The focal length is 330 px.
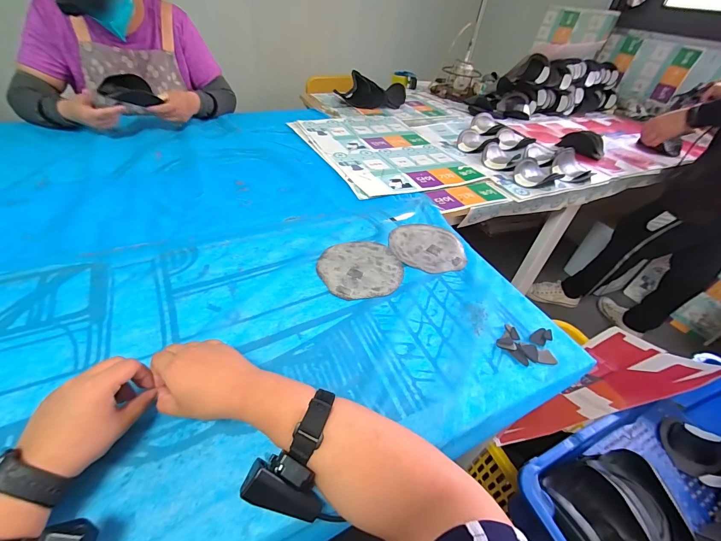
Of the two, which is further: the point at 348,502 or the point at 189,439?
the point at 189,439

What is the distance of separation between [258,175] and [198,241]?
0.30 metres

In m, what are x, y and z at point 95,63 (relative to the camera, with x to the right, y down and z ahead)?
(-0.864, -0.675, 1.062)

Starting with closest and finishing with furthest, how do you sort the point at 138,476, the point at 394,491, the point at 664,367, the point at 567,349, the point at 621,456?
the point at 394,491, the point at 138,476, the point at 567,349, the point at 621,456, the point at 664,367

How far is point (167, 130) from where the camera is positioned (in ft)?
3.47

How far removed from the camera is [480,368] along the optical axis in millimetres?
452

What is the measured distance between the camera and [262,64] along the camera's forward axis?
2132 mm

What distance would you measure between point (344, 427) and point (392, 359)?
16.1cm

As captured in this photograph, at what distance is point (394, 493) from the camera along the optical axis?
0.29m

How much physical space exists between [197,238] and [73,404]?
37.7 centimetres

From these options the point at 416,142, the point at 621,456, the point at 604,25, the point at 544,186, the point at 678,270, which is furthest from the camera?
the point at 604,25

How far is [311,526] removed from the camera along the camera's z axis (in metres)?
0.32

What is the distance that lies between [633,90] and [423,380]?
8.298 feet

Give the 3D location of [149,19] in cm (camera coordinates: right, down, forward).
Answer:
(-71.0, -84.5, 109.8)

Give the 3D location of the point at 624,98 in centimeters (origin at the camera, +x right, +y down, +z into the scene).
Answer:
(165.2, -107.4, 204.2)

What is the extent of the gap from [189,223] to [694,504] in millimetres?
1230

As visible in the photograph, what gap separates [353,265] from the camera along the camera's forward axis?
0.59m

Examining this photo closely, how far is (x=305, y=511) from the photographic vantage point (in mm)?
289

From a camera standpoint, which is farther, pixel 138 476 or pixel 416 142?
pixel 416 142

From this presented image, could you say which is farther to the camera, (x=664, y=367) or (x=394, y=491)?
(x=664, y=367)

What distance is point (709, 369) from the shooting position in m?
0.67

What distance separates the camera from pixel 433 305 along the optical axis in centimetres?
54.1

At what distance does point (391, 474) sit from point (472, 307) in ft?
1.02
